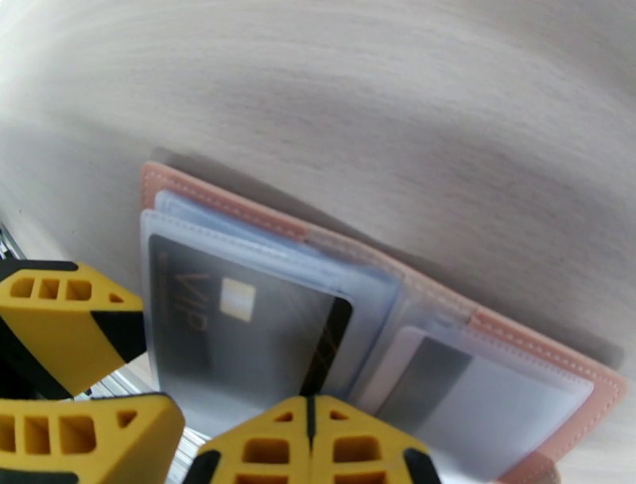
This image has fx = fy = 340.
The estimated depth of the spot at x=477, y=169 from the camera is 6.1 cm.
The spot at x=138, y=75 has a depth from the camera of 8.9 cm.
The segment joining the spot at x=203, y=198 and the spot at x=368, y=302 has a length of 5.1 cm.
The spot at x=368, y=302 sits 7.6 cm from the camera.
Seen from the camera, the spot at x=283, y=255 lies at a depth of 7.9 cm.
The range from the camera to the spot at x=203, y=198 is 8.7 cm.
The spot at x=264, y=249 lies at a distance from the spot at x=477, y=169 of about 5.2 cm.
